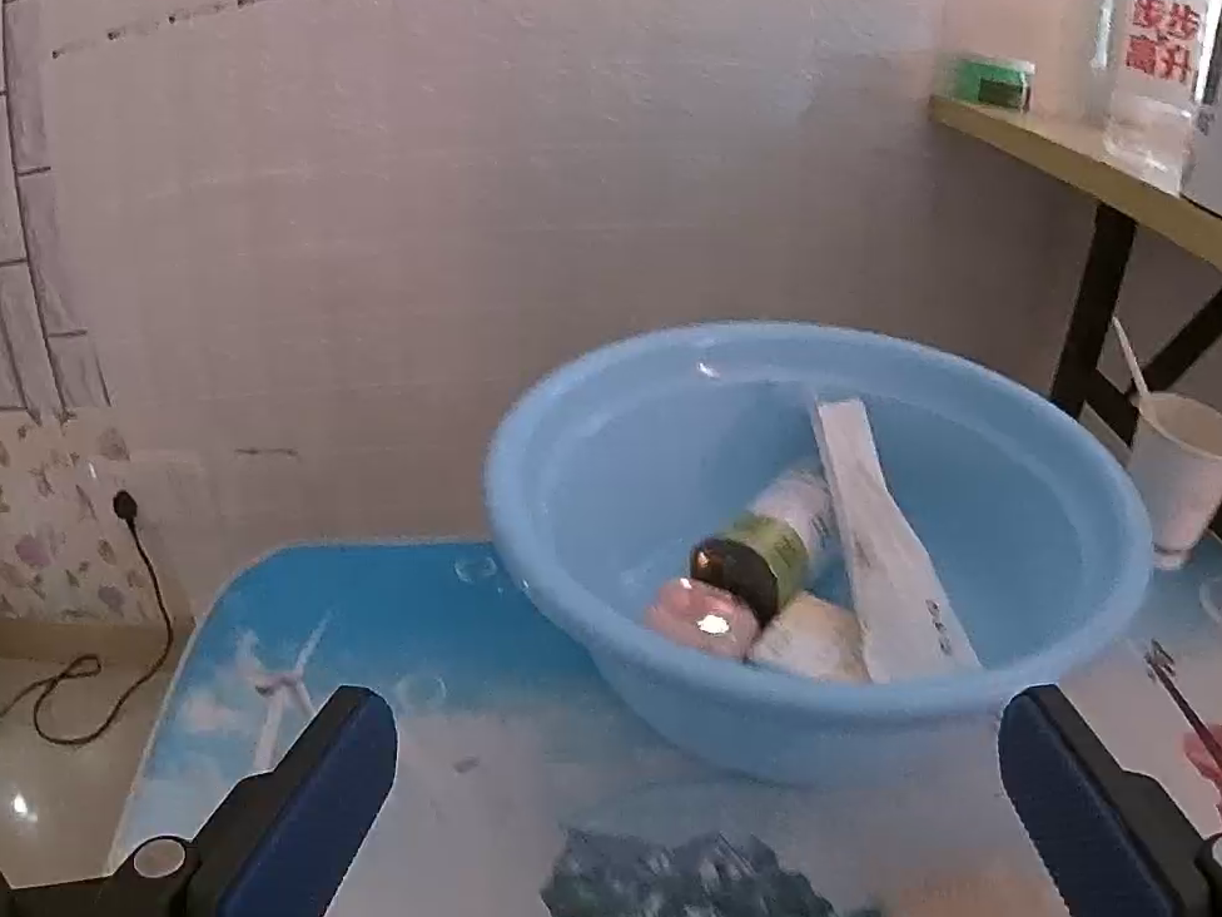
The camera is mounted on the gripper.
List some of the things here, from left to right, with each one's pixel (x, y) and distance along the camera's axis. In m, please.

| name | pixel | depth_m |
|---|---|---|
| blue plastic basin | [602, 479] | 0.338 |
| pink round container | [709, 619] | 0.305 |
| dark bottle | [774, 549] | 0.318 |
| white paper packet | [910, 628] | 0.287 |
| small green container | [983, 80] | 0.591 |

